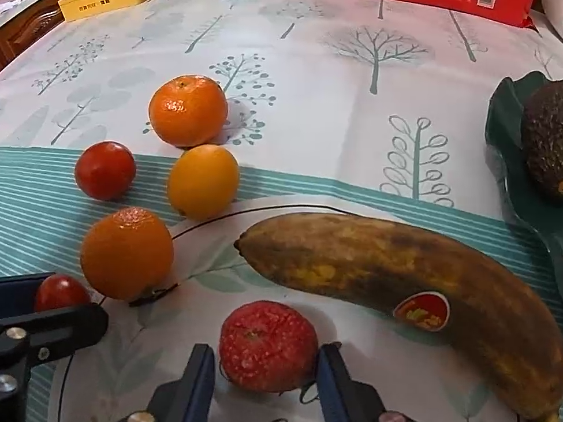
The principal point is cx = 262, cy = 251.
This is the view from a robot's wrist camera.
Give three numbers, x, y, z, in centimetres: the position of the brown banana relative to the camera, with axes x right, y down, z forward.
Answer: [4.7, 0.6, 11.0]
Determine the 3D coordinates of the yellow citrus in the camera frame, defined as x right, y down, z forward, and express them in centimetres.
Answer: [-2.7, -3.5, 15.0]
